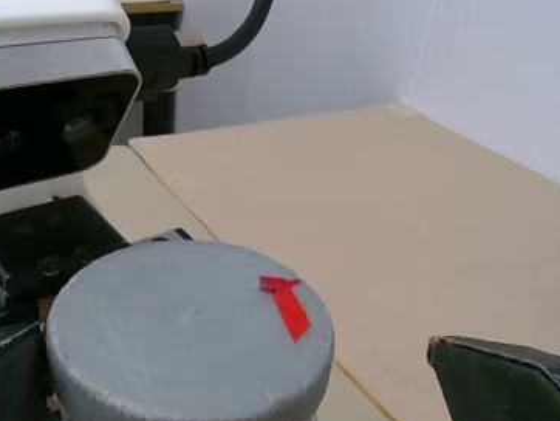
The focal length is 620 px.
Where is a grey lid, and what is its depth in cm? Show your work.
Location: (178, 362)
Edge pixels: (48, 350), (333, 350)
Span in pixels = 333 - 48 = 285 px
Actual span ≈ 4.3 cm
Distance = focal length · actual span / span in pixels = 620 · 4.3 / 285 = 9.4 cm
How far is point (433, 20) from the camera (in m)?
0.74
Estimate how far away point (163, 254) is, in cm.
11.3
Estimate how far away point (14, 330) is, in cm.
8.7
